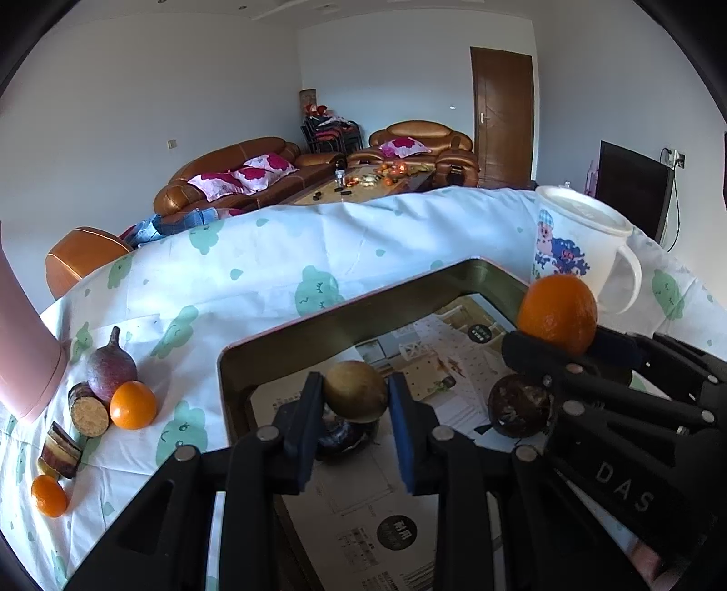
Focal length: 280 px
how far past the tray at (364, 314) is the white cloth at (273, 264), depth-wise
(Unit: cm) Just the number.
7.8
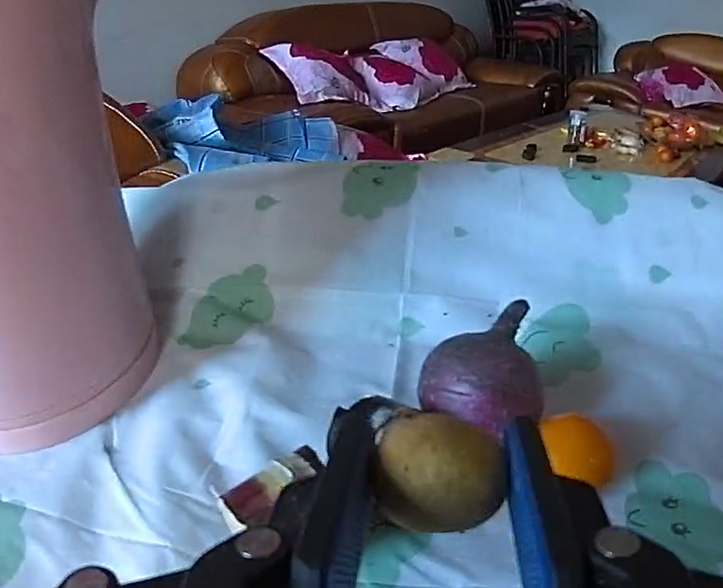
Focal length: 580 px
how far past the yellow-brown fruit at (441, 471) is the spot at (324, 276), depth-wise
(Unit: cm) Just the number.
21.8
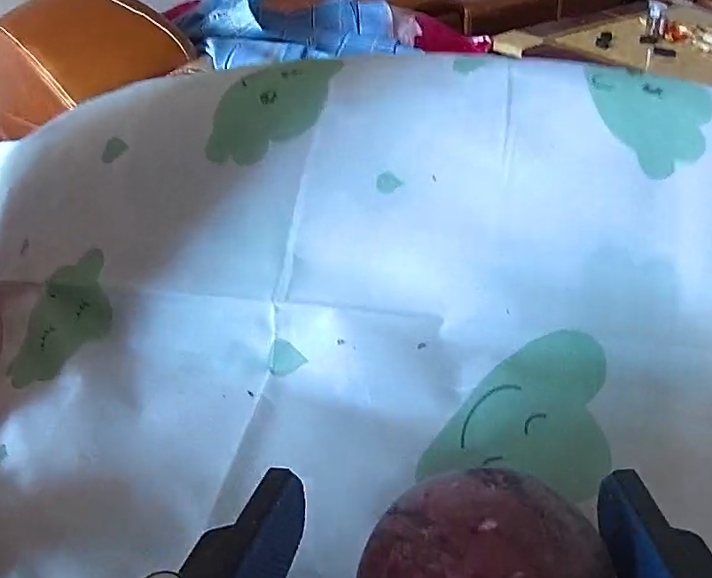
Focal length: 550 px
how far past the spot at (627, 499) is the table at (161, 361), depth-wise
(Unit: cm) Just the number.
9.3
